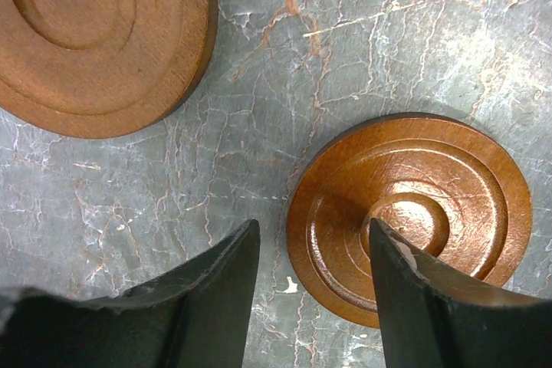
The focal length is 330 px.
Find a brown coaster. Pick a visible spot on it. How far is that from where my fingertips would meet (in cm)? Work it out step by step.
Where the fingertips would meet: at (312, 226), depth ≈ 14.9 cm
Brown coaster: at (412, 170), depth ≈ 13.9 cm
Ahead = object depth − fingertip depth = 13.9 − 14.9 = -1.0 cm
Right of the fingertips ≈ 4.2 cm
Down from the fingertips ≈ -2.5 cm
Straight-line distance = √(ahead² + right² + down²) = √((-1.0)² + 4.2² + (-2.5)²) = 5.0 cm
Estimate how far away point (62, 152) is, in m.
0.152
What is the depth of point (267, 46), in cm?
13.1
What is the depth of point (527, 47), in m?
0.128
